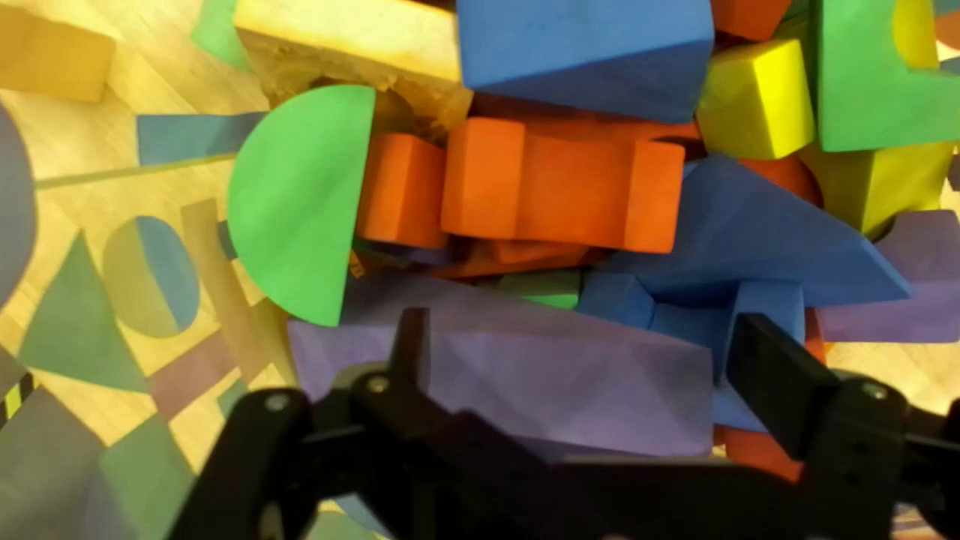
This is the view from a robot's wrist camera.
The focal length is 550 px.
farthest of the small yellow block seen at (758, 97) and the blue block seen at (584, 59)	The small yellow block.
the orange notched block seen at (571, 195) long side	7.9 centimeters.
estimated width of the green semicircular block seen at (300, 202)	4.0 centimeters.
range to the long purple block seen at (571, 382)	17.6 centimeters.
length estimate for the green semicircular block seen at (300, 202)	7.0 centimeters.
